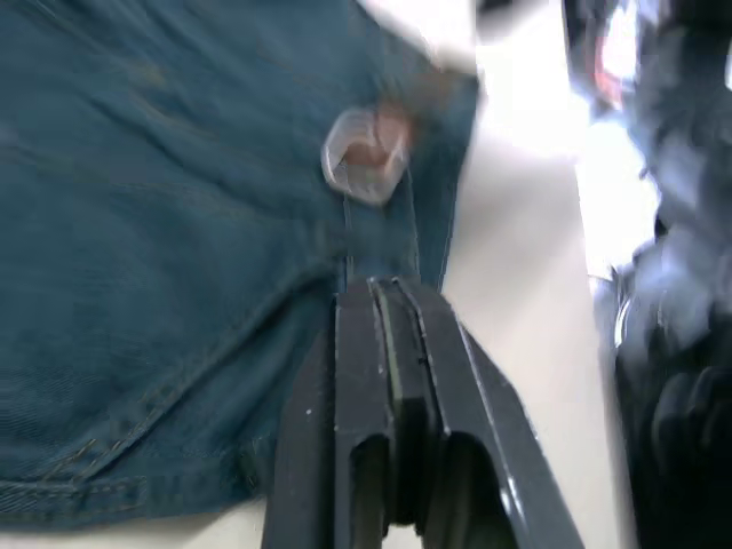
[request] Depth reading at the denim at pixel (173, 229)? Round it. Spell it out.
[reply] Twenty-two centimetres.
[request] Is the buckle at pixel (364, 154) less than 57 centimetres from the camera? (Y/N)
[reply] Y.
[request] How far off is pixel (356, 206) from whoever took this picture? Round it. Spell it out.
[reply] Twenty-six centimetres.
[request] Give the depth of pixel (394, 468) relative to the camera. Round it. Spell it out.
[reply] Six centimetres.
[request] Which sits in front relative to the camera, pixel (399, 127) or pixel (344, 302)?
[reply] Pixel (344, 302).
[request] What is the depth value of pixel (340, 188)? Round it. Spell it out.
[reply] Twenty-six centimetres.
